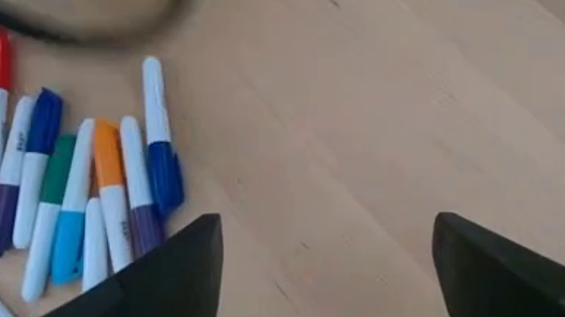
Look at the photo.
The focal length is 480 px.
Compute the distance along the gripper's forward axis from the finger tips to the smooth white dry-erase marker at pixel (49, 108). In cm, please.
~15.6 cm.
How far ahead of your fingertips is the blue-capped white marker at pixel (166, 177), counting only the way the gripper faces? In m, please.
~0.127 m.
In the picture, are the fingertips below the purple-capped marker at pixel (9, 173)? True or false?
True.
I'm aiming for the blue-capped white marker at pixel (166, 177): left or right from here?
Left.
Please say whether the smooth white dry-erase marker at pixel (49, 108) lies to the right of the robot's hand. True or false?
False.
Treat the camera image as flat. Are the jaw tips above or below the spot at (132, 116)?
Below.
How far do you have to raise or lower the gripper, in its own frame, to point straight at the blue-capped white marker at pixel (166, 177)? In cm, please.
Down by 3.9 cm.
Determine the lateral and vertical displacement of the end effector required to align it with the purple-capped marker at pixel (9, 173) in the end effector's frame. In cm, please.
Left by 16.4 cm, down by 4.1 cm.
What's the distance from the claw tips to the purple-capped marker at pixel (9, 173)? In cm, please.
~21.7 cm.
